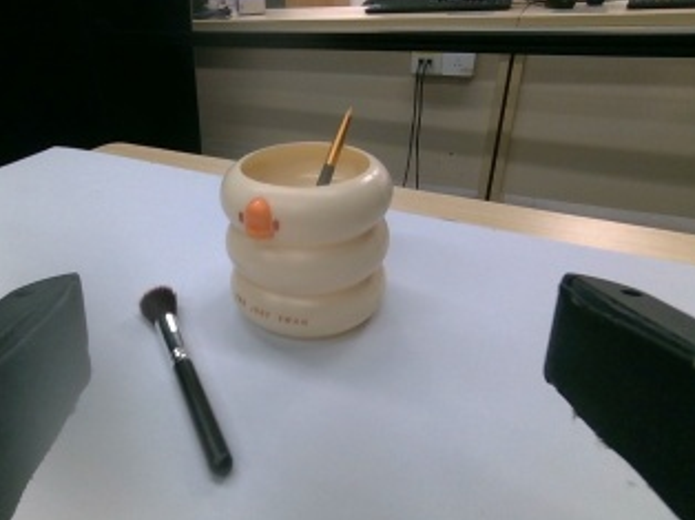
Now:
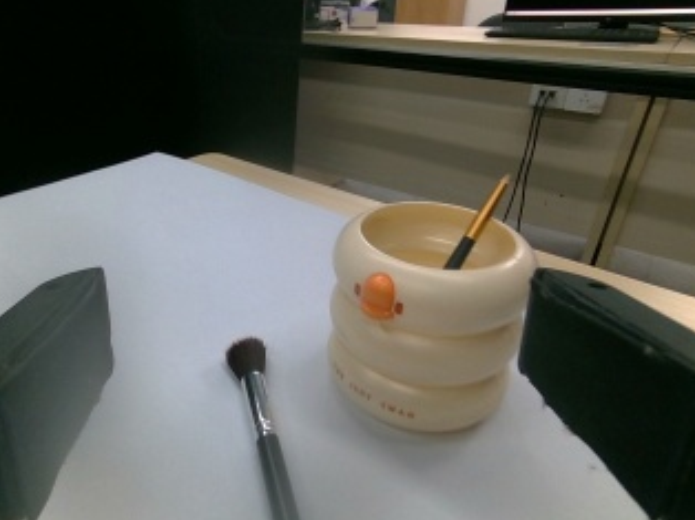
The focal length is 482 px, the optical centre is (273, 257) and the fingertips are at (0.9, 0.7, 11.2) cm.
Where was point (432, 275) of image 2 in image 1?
[302, 193]
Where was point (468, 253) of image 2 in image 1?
[331, 175]
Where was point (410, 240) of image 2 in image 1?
[291, 179]
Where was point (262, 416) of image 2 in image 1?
[176, 347]
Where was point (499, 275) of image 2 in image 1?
[359, 187]
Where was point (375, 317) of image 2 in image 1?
[259, 238]
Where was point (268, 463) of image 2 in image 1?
[185, 382]
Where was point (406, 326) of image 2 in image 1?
[286, 241]
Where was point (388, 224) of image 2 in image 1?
[268, 167]
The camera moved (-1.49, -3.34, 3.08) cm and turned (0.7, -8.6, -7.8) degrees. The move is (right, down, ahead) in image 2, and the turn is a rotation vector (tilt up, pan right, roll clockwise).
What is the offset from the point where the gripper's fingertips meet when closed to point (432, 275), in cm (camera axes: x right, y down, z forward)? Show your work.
In image 1: (302, 193)
Lens distortion: small
Without the rotation = (302, 193) rotated by (-0.7, 8.6, 7.8) degrees = (384, 207)
Disparity in y = 207 - 275 = -68 px
Pixels from centre = 207 - 257 = -50 px
Depth = (focal length * move down - pixels from centre * move ahead) / disparity = (482 * (-3.34) - (-50) * 3.08) / (-68) = (-1609.88 - (-154)) / (-68) = -1455.88 / (-68) = 21.4 cm
Right of the camera = (x - centre x) * depth / focal length = (432 - 273) * 21.4 / 482 = 7.1 cm
Down from the camera = (y - centre y) * depth / focal length = (275 - 257) * 21.4 / 482 = 0.8 cm
Offset = (right, down, depth) - fingertips = (7.1, 0.8, 21.4) - (0.9, 0.7, 11.2) = (6.2, 0.1, 10.2) cm
If I closed now, would that point be between the fingertips? no
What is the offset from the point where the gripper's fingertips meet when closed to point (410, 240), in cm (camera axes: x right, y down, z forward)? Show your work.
In image 1: (291, 179)
Lens distortion: small
Without the rotation = (291, 179) rotated by (-0.7, 8.6, 7.8) degrees = (374, 192)
Disparity in y = 192 - 240 = -48 px
Pixels from centre = 192 - 257 = -65 px
Depth = (focal length * move down - pixels from centre * move ahead) / disparity = (482 * (-3.34) - (-65) * 3.08) / (-48) = (-1609.88 - (-200.2)) / (-48) = -1409.68 / (-48) = 29.4 cm
Right of the camera = (x - centre x) * depth / focal length = (410 - 273) * 29.4 / 482 = 8.4 cm
Down from the camera = (y - centre y) * depth / focal length = (240 - 257) * 29.4 / 482 = -1.0 cm
Offset = (right, down, depth) - fingertips = (8.4, -1.0, 29.4) - (0.9, 0.7, 11.2) = (7.5, -1.7, 18.2) cm
If I closed now, would that point be between the fingertips? no
